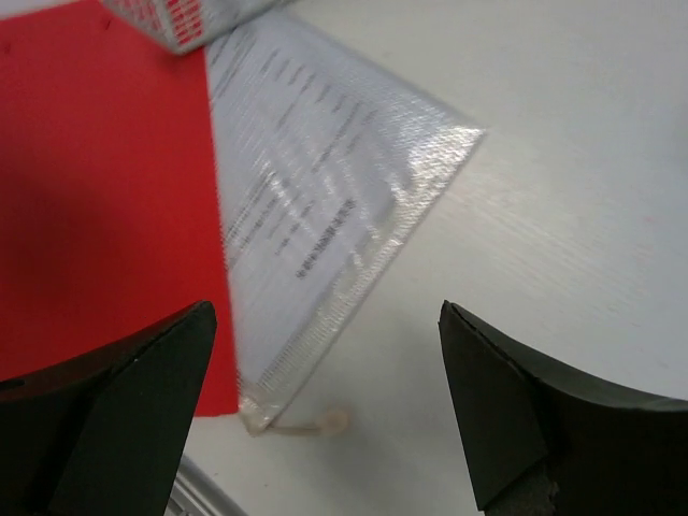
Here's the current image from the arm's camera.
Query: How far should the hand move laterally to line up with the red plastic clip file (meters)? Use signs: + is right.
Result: -0.17
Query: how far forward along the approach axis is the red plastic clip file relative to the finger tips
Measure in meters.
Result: 0.13
